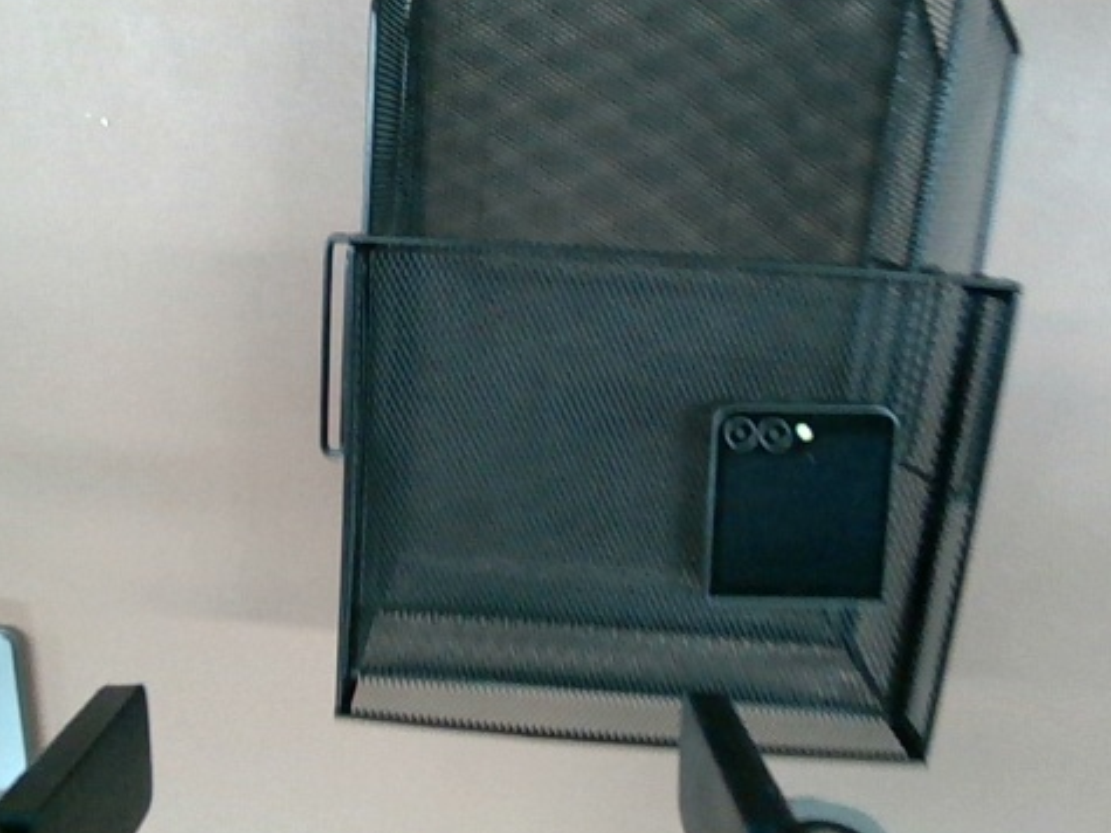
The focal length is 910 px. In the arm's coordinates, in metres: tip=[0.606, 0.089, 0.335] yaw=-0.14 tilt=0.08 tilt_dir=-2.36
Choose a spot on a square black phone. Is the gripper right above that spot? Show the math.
Square black phone: at (801, 473)
Going straight down, the gripper lands at: (477, 436)
Error right in the image ≈ 0.127 m
Error up in the image ≈ -0.012 m
Image right, in the arm's axes = (cos(yaw), sin(yaw)) = (cos(-0.14), sin(-0.14)) = (0.990, -0.140)
Image up, in the arm's axes = (-sin(yaw), cos(yaw)) = (0.140, 0.990)
Move = error right × image right + error up × image up = 0.127 × (0.990, -0.140) + (-0.012) × (0.140, 0.990) = (0.124, -0.030) m
Goal = tip + move = (0.606, 0.089) + (0.124, -0.030) = (0.730, 0.059) m
Length of the move = √(0.124² + (-0.030)²) = 0.128 m
Lined up (within 0.02 m)? 0.128 ≥ 0.02, so no
